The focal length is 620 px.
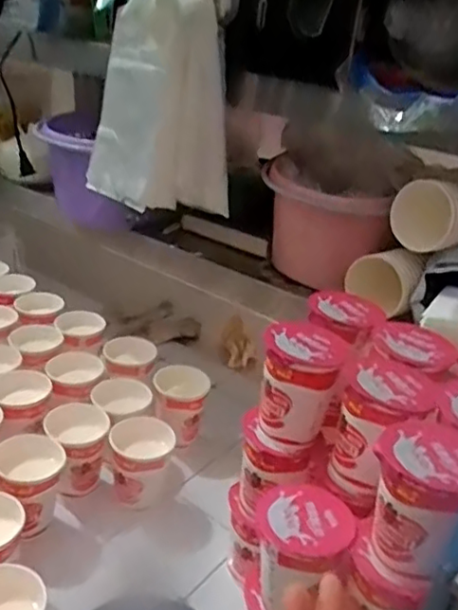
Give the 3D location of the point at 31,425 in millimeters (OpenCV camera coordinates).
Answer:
(-216, 132, 672)

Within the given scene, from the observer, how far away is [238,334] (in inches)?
40.29

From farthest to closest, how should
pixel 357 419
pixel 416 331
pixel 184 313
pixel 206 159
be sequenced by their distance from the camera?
pixel 184 313 → pixel 206 159 → pixel 416 331 → pixel 357 419

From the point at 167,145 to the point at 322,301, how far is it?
0.24 m

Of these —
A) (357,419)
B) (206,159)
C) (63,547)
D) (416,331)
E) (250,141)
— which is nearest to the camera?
(357,419)

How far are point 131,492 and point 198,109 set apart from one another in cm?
40.6

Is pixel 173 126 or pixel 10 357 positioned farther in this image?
pixel 10 357

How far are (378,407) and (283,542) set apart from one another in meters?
0.12

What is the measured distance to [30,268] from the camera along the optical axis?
3.456ft

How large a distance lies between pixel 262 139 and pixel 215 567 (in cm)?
51.0

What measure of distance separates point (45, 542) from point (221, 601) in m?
0.18

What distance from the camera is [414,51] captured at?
0.57 m

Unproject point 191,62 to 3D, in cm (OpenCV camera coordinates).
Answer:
(-3.9, -24.8, 63.6)

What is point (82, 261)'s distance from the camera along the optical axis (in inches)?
40.54

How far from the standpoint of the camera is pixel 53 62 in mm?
947

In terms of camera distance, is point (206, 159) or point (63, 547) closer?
point (63, 547)

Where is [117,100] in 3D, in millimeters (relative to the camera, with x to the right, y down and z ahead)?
(-123, -225, 683)

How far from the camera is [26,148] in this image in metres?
0.92

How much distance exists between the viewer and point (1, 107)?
2.937ft

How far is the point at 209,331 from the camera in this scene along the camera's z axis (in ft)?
3.42

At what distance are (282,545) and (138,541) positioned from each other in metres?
0.26

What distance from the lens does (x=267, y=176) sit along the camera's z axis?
0.71 meters
